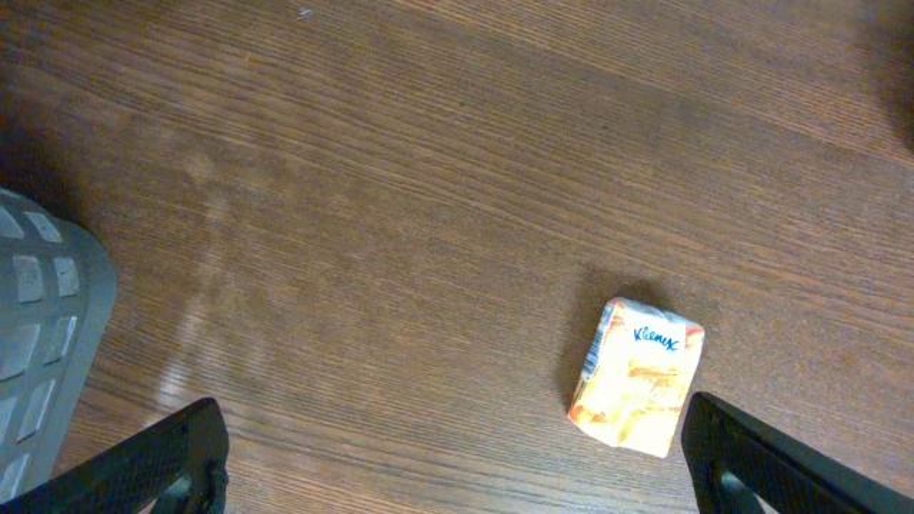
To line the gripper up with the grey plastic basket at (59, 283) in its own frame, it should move 18 centimetres to the left and 3 centimetres down.
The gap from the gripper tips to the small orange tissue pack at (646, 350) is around 19 centimetres.
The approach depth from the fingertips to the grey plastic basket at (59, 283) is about 11 centimetres.
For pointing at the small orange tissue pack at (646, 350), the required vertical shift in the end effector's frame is down.
